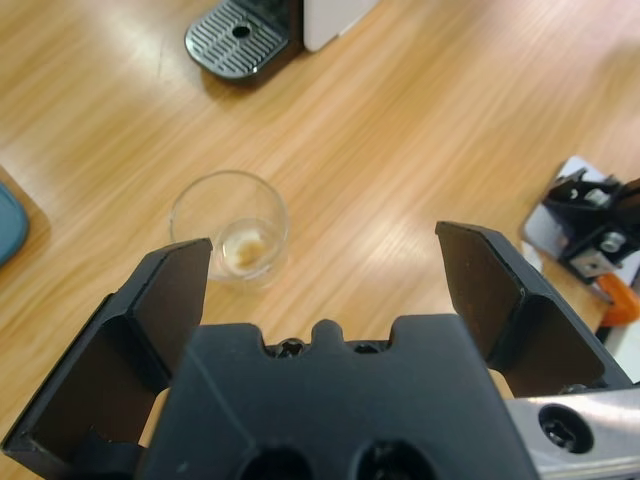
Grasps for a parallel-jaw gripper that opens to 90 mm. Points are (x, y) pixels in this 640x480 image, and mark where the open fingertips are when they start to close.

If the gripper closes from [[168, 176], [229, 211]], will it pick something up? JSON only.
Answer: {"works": true}

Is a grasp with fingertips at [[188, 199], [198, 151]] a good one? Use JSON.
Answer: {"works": false, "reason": "finger_hits_object"}

